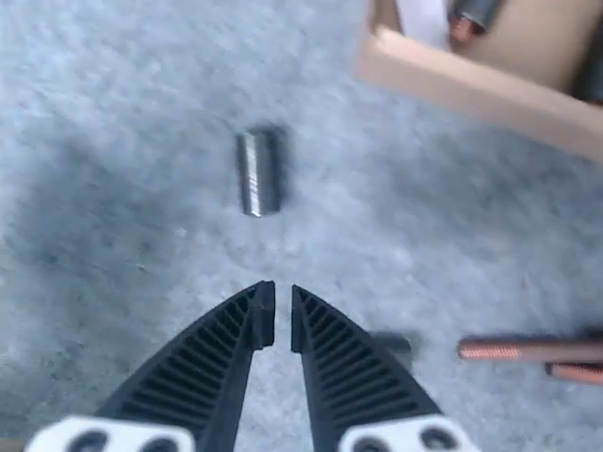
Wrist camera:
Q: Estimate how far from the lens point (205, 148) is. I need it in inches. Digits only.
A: 8
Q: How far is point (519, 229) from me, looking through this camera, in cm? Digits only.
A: 20
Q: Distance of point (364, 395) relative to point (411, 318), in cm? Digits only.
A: 13
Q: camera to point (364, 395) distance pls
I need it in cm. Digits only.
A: 9
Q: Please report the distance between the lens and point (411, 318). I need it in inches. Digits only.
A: 8
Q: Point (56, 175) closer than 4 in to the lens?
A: no
